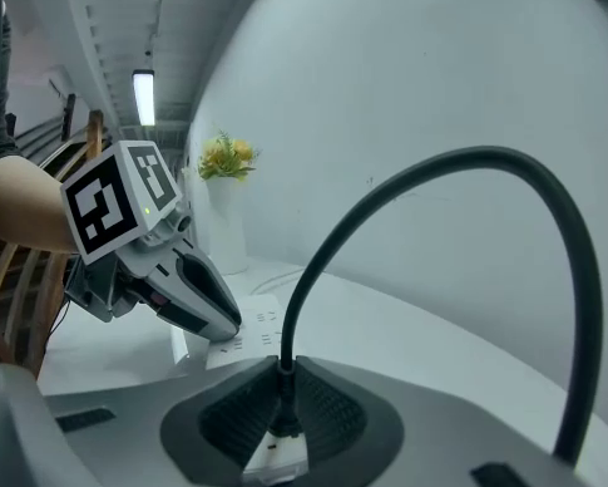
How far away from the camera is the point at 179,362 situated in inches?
6.55

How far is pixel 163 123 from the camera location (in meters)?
2.269

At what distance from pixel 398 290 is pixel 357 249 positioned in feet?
0.408

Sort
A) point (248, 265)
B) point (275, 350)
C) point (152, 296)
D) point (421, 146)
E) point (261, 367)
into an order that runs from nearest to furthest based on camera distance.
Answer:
point (261, 367)
point (152, 296)
point (275, 350)
point (421, 146)
point (248, 265)

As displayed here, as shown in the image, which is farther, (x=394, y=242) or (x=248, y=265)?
(x=248, y=265)

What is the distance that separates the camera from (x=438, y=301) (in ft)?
0.941

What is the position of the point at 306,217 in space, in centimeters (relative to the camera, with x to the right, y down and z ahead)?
(0.8, -7.5, 55.5)

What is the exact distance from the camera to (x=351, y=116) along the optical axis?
0.392 m

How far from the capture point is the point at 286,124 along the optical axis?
0.582m

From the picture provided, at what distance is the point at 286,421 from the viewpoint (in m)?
0.098

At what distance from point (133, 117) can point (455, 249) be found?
3.839 m

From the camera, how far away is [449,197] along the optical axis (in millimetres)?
269

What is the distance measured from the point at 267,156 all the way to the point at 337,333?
2.194 ft

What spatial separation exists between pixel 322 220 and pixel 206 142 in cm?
34.5

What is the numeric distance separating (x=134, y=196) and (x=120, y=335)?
0.844 ft

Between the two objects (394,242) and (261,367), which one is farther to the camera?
(394,242)

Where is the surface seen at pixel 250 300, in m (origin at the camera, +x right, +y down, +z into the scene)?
(-0.079, 0.083, 0.262)

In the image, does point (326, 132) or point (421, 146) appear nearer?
point (421, 146)

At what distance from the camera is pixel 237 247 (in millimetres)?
469

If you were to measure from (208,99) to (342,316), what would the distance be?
6.681 feet

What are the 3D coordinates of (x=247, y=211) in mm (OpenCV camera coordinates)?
(-269, -157, 886)

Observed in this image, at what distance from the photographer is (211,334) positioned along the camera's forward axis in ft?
0.518

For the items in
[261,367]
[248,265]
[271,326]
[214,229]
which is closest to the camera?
[261,367]
